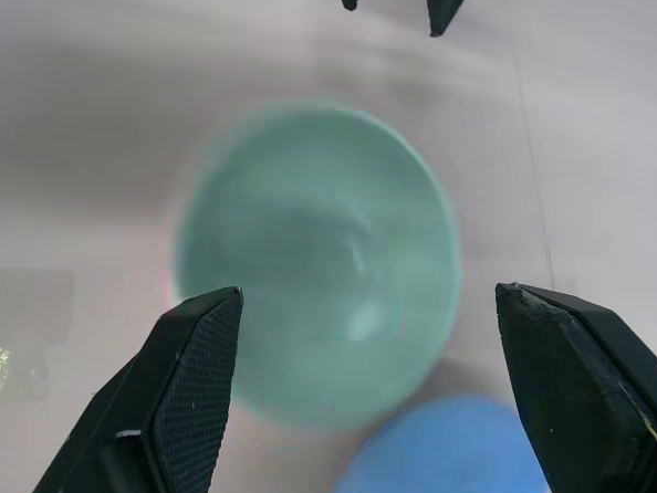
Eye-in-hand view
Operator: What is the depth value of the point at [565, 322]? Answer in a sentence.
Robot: The distance from the camera to the point at [565, 322] is 7.3 cm.
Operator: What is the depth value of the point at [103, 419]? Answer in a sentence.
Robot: The distance from the camera to the point at [103, 419] is 5.8 cm.
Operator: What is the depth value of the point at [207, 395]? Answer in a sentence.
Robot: The distance from the camera to the point at [207, 395] is 7.7 cm.
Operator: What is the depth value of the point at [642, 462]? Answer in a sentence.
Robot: The distance from the camera to the point at [642, 462] is 5.6 cm.
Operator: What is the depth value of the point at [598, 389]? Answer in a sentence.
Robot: The distance from the camera to the point at [598, 389] is 6.3 cm.
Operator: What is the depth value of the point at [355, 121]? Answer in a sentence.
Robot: The distance from the camera to the point at [355, 121] is 20.9 cm.
